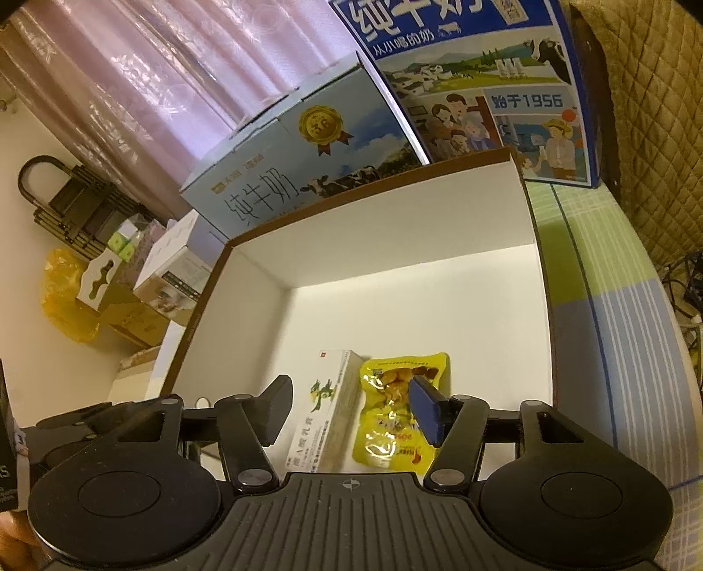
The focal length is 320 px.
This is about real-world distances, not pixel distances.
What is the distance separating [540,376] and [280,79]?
1.319 m

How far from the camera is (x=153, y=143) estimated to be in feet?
4.107

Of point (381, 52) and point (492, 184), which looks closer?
point (492, 184)

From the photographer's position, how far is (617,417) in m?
0.170

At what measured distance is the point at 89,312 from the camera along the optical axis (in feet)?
3.843

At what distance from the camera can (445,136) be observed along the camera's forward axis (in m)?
0.350

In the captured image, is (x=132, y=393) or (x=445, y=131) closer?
(x=445, y=131)

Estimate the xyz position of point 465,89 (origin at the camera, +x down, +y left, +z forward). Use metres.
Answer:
(-0.221, -0.119, 0.271)

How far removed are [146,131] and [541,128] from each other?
5.370ft

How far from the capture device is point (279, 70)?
1.018 m

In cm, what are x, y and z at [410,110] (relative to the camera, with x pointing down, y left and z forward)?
(-23.1, -7.1, 34.1)

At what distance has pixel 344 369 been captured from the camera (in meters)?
0.304

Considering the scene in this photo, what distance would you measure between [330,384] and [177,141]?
150.1 centimetres

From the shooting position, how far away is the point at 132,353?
56.03 inches

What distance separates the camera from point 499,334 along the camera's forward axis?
26.4 cm

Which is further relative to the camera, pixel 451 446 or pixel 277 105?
pixel 277 105

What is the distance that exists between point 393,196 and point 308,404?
0.209m
